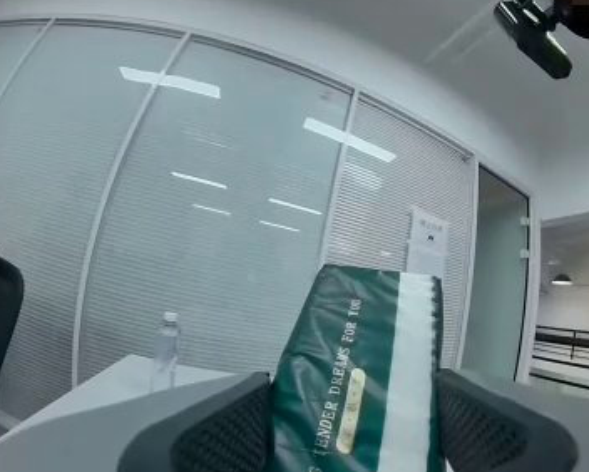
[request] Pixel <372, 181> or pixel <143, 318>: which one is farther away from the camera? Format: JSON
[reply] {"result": "pixel <372, 181>"}
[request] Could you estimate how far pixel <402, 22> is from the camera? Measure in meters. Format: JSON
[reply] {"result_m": 1.69}
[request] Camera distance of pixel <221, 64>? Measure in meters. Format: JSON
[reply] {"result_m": 1.34}
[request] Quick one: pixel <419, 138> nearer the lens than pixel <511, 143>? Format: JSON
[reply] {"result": true}
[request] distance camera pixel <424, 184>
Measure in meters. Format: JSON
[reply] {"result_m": 1.51}
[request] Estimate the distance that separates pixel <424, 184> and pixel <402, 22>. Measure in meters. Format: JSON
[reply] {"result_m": 1.54}
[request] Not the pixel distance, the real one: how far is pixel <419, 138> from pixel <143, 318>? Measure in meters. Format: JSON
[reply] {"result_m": 1.94}
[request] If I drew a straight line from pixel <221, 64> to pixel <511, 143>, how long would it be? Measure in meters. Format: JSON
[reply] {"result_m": 2.56}
